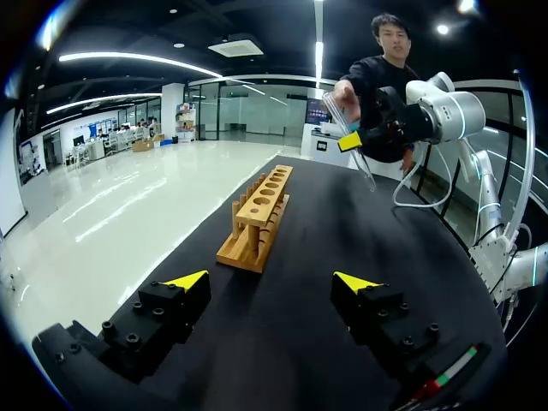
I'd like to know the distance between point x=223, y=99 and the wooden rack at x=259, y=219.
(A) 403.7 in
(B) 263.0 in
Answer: B
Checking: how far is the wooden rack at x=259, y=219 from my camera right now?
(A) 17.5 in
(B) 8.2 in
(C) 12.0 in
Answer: B
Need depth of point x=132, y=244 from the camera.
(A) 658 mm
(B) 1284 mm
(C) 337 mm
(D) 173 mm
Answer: B
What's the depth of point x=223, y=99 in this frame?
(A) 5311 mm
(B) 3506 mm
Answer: A
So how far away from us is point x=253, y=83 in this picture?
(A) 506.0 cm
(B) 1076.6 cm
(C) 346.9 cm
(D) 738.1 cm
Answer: A
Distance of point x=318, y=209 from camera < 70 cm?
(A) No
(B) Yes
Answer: B
